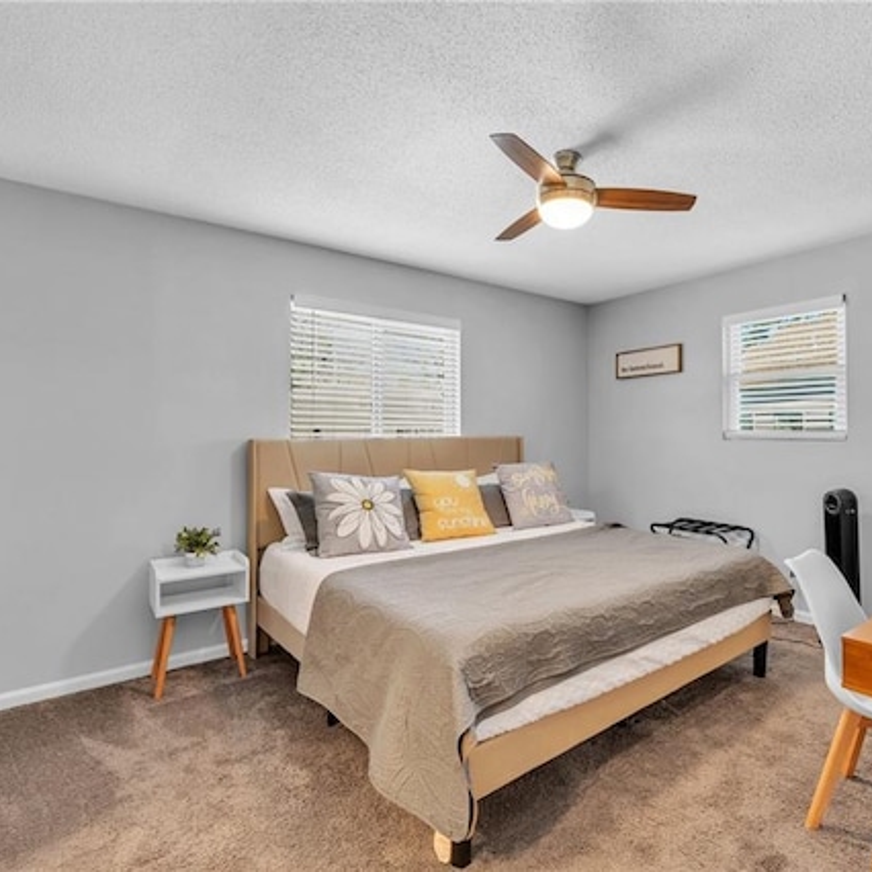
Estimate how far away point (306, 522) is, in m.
3.145
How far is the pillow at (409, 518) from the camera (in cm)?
345.5
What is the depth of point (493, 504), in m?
3.844
